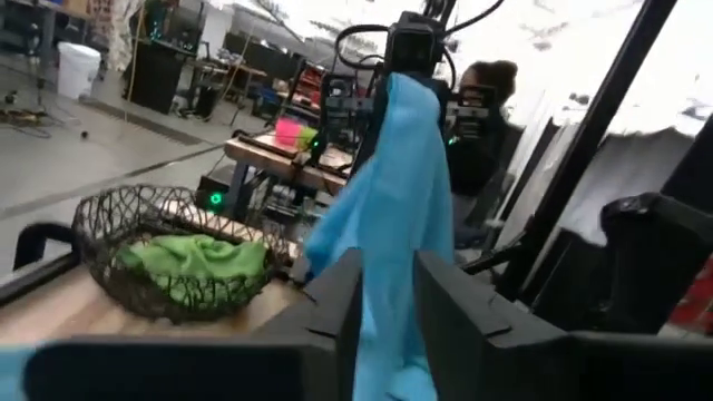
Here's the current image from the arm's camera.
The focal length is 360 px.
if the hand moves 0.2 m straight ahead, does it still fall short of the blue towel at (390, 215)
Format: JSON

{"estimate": false}

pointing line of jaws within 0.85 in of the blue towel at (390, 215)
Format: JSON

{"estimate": false}

